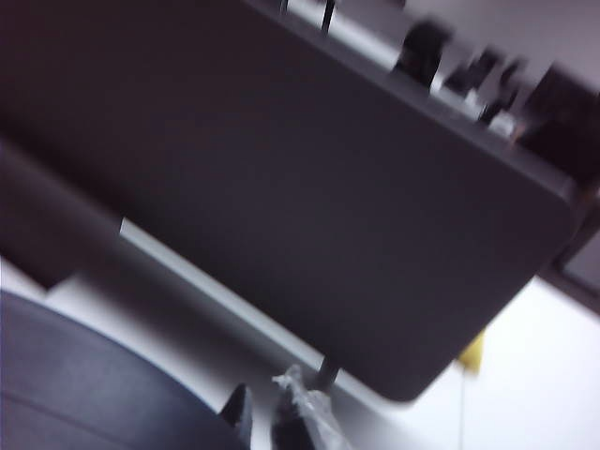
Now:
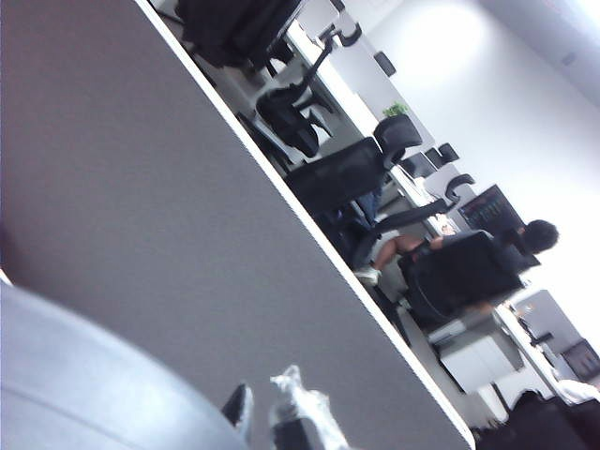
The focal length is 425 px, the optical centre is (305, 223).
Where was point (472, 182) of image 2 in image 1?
[523, 67]
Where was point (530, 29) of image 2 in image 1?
out of view
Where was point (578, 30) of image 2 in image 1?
out of view
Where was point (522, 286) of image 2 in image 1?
out of view
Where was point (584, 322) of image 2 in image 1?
out of view
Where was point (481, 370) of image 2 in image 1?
out of view
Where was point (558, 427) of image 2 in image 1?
out of view
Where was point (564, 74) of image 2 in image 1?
out of view
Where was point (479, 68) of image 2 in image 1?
out of view
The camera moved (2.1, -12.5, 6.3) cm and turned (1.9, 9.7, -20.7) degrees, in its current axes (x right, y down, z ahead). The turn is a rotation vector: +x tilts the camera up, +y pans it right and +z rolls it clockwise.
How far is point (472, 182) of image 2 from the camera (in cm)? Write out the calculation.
Match in image 1: (523, 67)
Lens distortion: small
Corrected for the turn = (523, 67) rotated by (-1.9, -9.7, 20.7) degrees = (473, 161)
Disparity in y = 161 - 182 = -21 px
Pixels from centre = 161 - 223 = -62 px
Depth = (focal length * move down - pixels from centre * move ahead) / disparity = (425 * (-12.5) - (-62) * 6.3) / (-21) = (-5312.5 - (-390.6)) / (-21) = -4921.9 / (-21) = 234.4 cm
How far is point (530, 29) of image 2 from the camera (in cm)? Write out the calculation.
Match in image 1: out of view, so can't triangulate
Estimated depth ~ 395.4 cm
